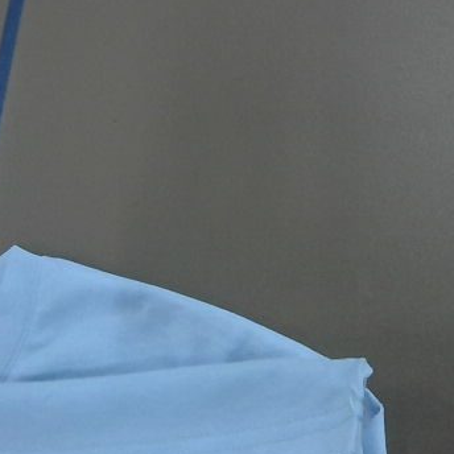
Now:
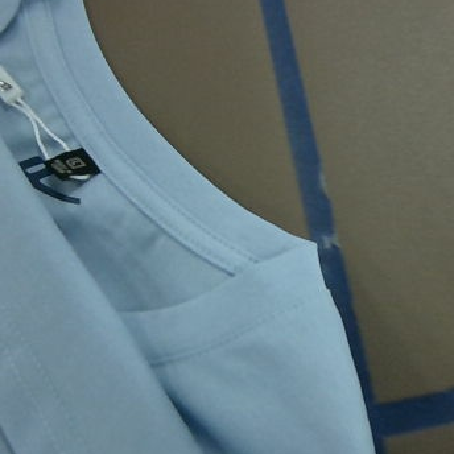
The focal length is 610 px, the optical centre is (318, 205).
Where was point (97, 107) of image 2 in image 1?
out of view
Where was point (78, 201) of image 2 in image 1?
out of view
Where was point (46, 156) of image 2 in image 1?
out of view
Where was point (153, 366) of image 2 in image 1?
out of view
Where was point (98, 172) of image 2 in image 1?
out of view
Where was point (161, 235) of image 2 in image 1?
out of view
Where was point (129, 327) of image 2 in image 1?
out of view
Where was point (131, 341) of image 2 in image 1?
out of view
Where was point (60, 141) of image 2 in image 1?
out of view
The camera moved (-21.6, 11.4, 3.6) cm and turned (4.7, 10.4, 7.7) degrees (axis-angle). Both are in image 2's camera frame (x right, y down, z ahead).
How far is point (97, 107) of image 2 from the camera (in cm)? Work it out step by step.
Same point in image 1: out of view, so can't triangulate
Estimated depth ≈ 23.9 cm
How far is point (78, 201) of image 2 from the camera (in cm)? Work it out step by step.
Same point in image 1: out of view, so can't triangulate
Estimated depth ≈ 22.4 cm
